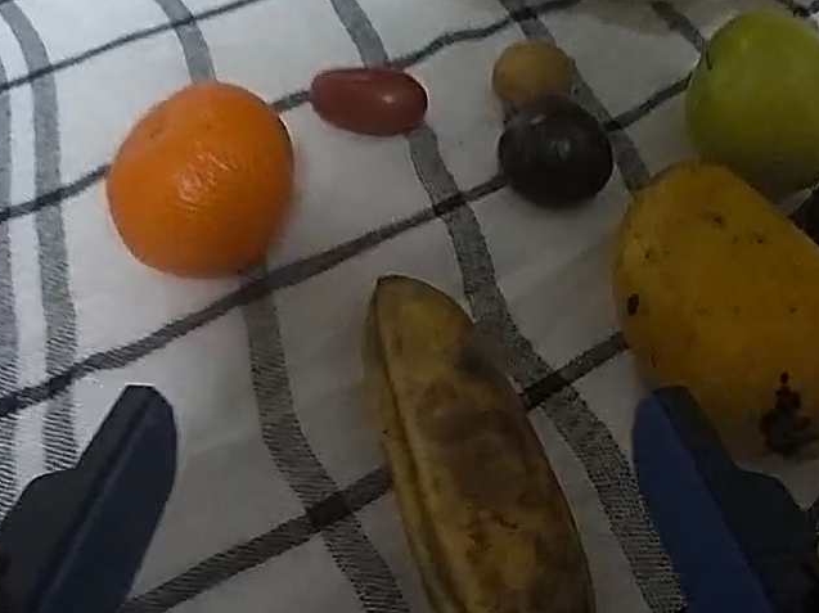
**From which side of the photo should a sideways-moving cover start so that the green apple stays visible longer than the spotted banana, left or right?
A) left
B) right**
A

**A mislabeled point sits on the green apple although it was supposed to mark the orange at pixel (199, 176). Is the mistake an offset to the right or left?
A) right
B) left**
A

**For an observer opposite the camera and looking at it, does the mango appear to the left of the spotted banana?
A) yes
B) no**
A

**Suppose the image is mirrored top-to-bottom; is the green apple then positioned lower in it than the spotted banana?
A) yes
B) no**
A

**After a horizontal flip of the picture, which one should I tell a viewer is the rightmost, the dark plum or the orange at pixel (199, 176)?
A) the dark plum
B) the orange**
B

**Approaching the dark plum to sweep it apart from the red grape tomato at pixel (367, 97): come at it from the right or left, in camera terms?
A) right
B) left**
B

